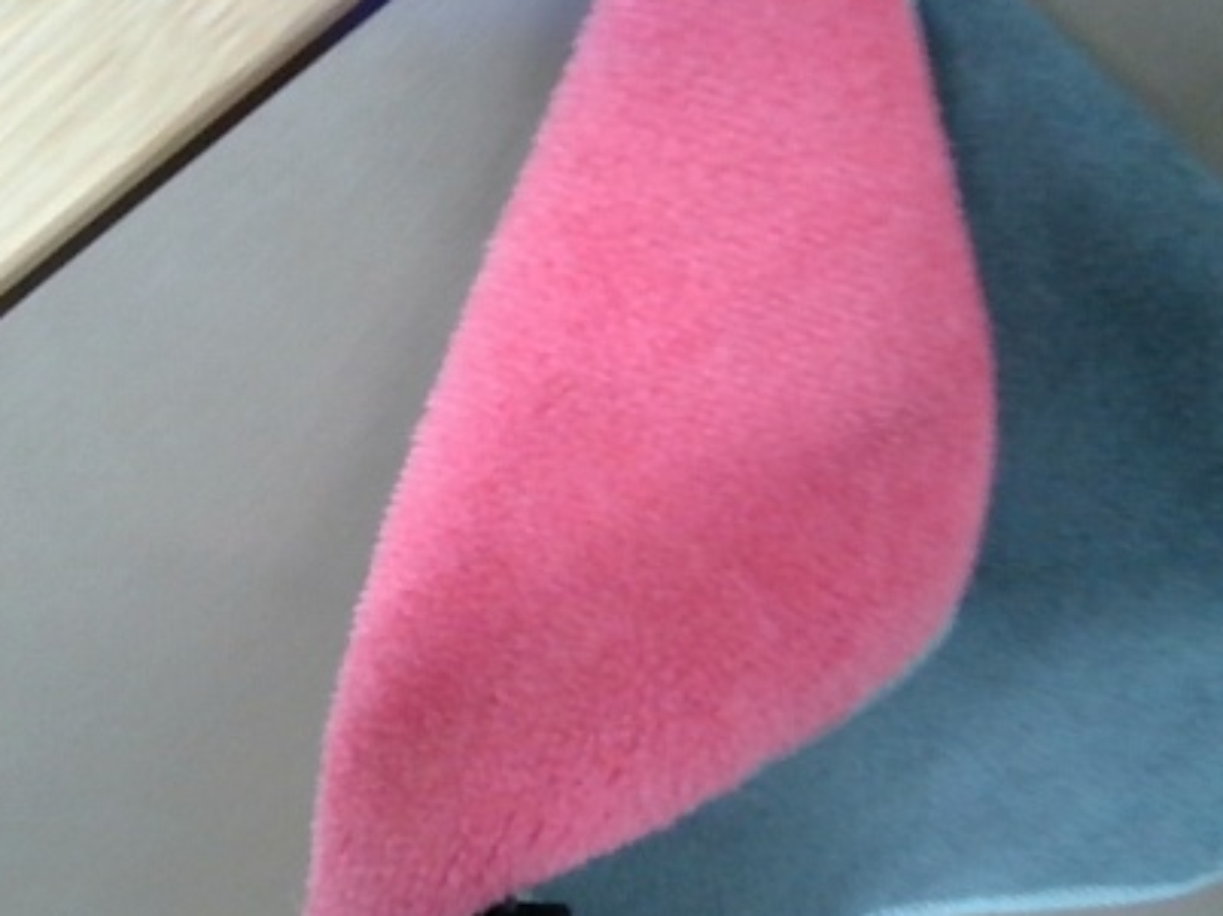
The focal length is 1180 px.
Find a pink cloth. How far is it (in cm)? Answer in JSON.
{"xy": [692, 497], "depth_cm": 16.4}
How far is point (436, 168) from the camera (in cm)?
19.5
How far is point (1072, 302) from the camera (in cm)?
19.5
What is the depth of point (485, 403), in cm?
16.3
